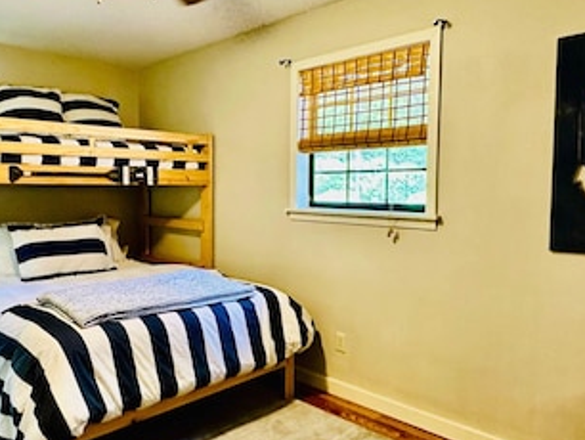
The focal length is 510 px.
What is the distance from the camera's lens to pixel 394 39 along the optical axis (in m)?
2.83

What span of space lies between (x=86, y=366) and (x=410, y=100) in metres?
2.07

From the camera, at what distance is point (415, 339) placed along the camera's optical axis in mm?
2821

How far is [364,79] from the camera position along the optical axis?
2961mm

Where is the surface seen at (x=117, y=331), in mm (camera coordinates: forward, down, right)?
(2154, 488, -775)

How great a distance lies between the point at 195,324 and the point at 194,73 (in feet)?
7.48

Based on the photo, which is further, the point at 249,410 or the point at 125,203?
the point at 125,203

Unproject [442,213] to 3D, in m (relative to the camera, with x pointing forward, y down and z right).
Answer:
(2.70, -0.03, 0.74)

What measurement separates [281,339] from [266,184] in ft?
3.69

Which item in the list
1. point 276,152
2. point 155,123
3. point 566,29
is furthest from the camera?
point 155,123

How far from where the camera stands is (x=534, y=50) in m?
2.40

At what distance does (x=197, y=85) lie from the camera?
3.95 m

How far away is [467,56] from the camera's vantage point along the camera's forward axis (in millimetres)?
2588

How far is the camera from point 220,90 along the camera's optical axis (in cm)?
377

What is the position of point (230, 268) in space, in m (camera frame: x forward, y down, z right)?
(3.78, 0.36, -0.49)

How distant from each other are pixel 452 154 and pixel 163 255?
2631mm

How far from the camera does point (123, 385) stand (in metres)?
2.10

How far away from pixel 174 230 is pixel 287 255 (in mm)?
1247

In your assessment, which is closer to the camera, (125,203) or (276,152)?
(276,152)

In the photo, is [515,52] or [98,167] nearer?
[515,52]

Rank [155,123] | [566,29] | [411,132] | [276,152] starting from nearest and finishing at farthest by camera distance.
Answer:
1. [566,29]
2. [411,132]
3. [276,152]
4. [155,123]

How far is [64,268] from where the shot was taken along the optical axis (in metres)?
3.23

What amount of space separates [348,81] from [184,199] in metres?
1.77
